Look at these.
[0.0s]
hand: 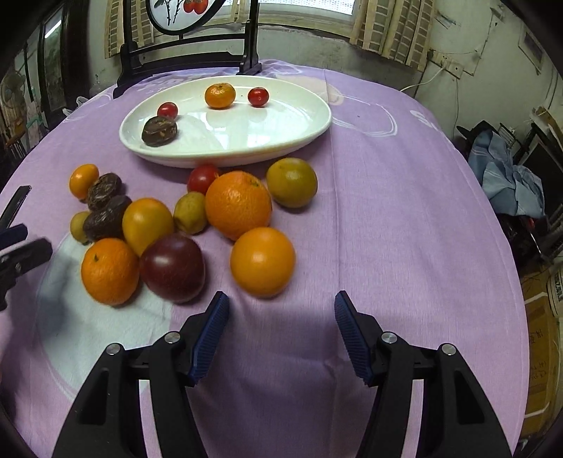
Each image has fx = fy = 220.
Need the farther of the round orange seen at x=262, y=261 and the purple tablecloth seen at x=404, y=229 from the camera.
purple tablecloth
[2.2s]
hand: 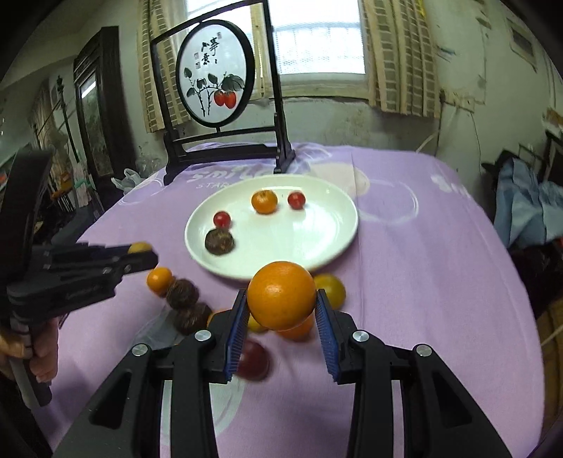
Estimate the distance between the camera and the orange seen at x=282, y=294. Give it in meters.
0.100
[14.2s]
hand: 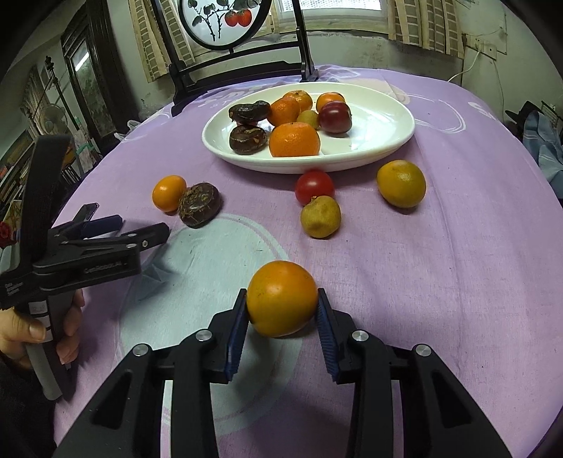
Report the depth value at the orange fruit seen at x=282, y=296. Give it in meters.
0.098
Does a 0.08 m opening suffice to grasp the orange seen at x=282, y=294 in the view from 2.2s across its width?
yes
